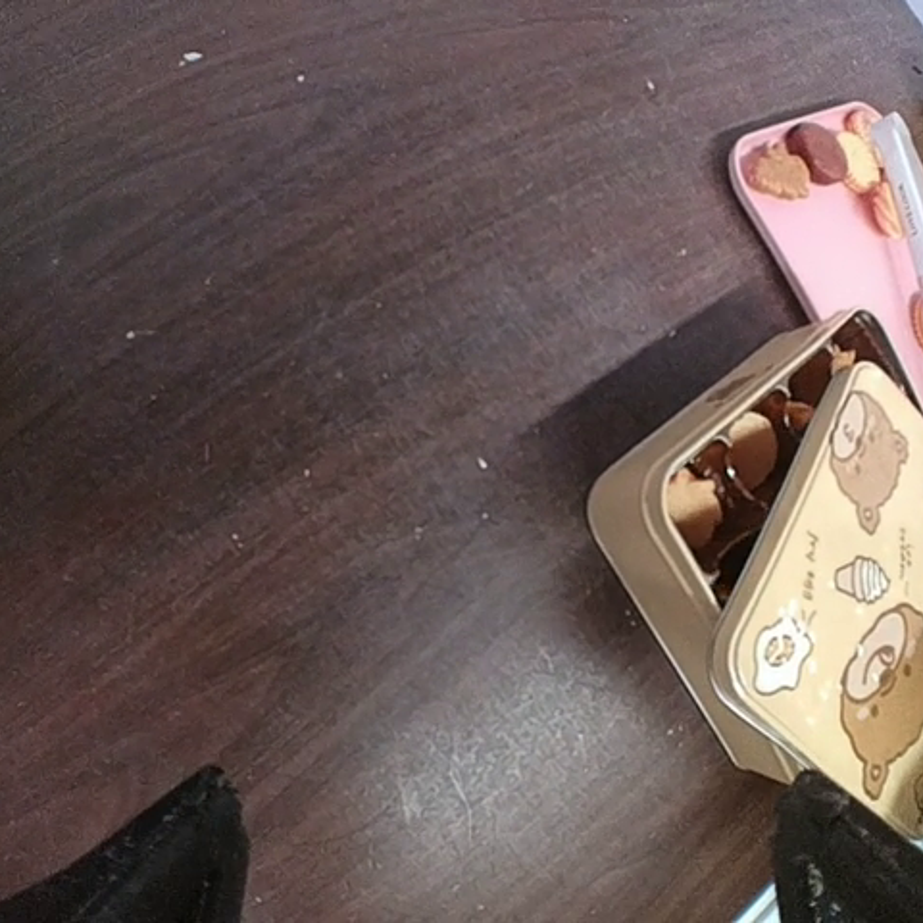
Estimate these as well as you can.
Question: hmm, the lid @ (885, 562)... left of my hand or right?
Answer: right

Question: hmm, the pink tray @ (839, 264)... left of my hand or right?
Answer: right

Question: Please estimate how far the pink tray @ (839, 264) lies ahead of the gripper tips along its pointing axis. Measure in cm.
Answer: 32.4

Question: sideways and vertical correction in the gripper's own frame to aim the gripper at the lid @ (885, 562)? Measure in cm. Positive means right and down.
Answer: 17.2, 5.4

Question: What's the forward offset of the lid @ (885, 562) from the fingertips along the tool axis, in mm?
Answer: 161

